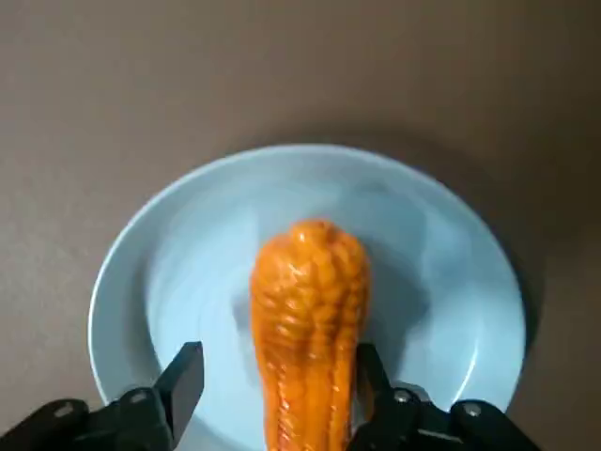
Question: How far does the round pale-blue plate @ x=179, y=283 lie from the point of view of this shot? [inches] Format: JSON
Answer: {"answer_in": 6.5}

Question: please estimate depth for the surface at x=43, y=83
[inches] Format: JSON
Answer: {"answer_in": 5.7}

Question: Camera-wise, the surface at x=392, y=293 or the orange corn cob @ x=308, y=310, which is closer? Format: JSON
Answer: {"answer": "orange corn cob @ x=308, y=310"}

Question: So how far away from us is the surface at x=194, y=241 in this picture? [inches] Format: JSON
Answer: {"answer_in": 6.2}

